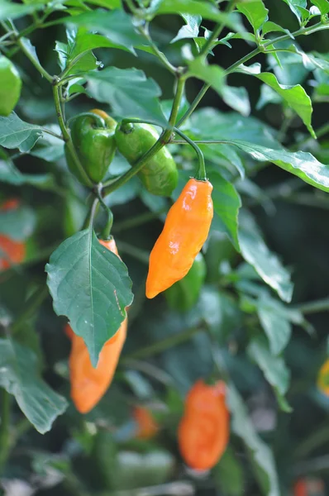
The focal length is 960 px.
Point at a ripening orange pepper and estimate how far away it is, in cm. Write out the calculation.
Position in the image: (83, 368)
Opposite edges: (83, 412), (113, 240)
Size in the image = sqrt((113 - 83)**2 + (412 - 240)**2) = 175 px
Real size ~ 10.3 cm
Distance = focal length * real size / size in the image = 960 * 10.3 / 175 = 56.5 cm
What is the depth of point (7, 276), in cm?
74.4
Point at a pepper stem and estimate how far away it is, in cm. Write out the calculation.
Position in the image: (200, 156)
Opposite edges: (176, 127), (207, 180)
Size in the image = sqrt((207 - 176)**2 + (180 - 127)**2) = 61 px
Real size ~ 3.2 cm
Distance = focal length * real size / size in the image = 960 * 3.2 / 61 = 50.4 cm
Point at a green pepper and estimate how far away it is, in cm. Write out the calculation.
Position in the image: (92, 145)
Opposite edges: (87, 185), (96, 109)
Size in the image = sqrt((96 - 87)**2 + (185 - 109)**2) = 77 px
Real size ~ 4.1 cm
Distance = focal length * real size / size in the image = 960 * 4.1 / 77 = 51.1 cm
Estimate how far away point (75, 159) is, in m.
0.509
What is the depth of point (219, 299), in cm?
73.2
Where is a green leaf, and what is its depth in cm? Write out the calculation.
Position in the image: (88, 289)
Opposite edges: (75, 235), (95, 365)
Size in the image = sqrt((95 - 75)**2 + (365 - 235)**2) = 132 px
Real size ~ 6.7 cm
Distance = focal length * real size / size in the image = 960 * 6.7 / 132 = 48.7 cm
